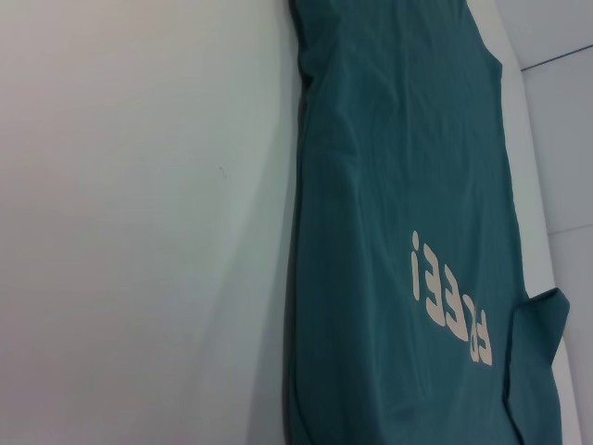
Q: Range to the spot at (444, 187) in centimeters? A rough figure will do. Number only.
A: 46
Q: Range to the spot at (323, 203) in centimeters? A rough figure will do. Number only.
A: 25
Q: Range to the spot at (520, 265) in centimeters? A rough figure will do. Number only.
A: 64
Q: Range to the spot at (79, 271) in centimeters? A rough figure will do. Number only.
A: 15
